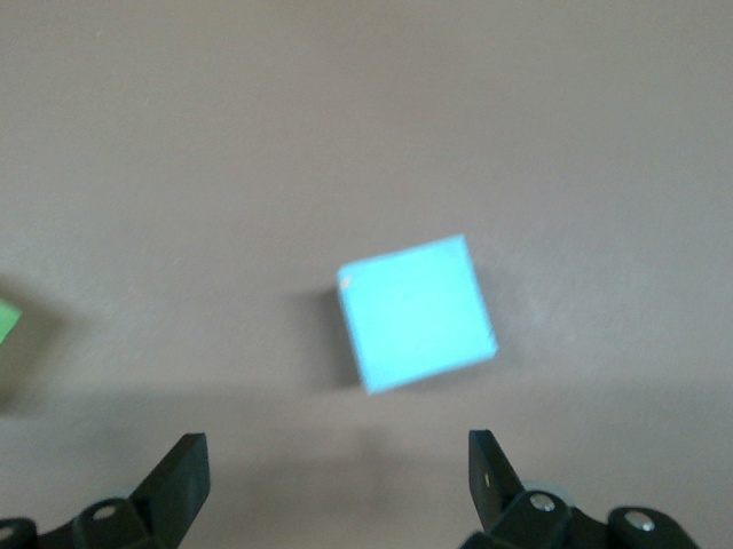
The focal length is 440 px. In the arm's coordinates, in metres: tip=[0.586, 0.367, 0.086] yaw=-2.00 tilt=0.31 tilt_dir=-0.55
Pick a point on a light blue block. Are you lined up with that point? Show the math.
Light blue block: pixel (416, 317)
Where the gripper would land: (343, 411)
Error right in the picture ≈ 0.034 m
Error up in the picture ≈ 0.048 m
Picture right, in the arm's axes = (cos(yaw), sin(yaw)) = (cos(-2.00), sin(-2.00)) = (-0.416, -0.909)
Picture up, in the arm's axes = (-sin(yaw), cos(yaw)) = (0.909, -0.416)
Move = error right · picture right + error up · picture up = 0.034 · (-0.416, -0.909) + 0.048 · (0.909, -0.416) = (0.029, -0.051) m
Goal = tip + move = (0.586, 0.367) + (0.029, -0.051) = (0.615, 0.316) m
Distance to move = √(0.029² + (-0.051)²) = 0.059 m
Lined up (within 0.02 m)? 0.059 ≥ 0.02, so no
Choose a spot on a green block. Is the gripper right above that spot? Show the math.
Green block: pixel (8, 313)
Where the gripper would land: (343, 411)
Error right in the picture ≈ -0.183 m
Error up in the picture ≈ 0.057 m
Picture right, in the arm's axes = (cos(yaw), sin(yaw)) = (cos(-2.00), sin(-2.00)) = (-0.416, -0.909)
Picture up, in the arm's axes = (-sin(yaw), cos(yaw)) = (0.909, -0.416)
Move = error right · picture right + error up · picture up = -0.183 · (-0.416, -0.909) + 0.057 · (0.909, -0.416) = (0.128, 0.143) m
Goal = tip + move = (0.586, 0.367) + (0.128, 0.143) = (0.714, 0.510) m
Distance to move = √(0.128² + 0.143²) = 0.192 m
Lined up (within 0.02 m)? 0.192 ≥ 0.02, so no
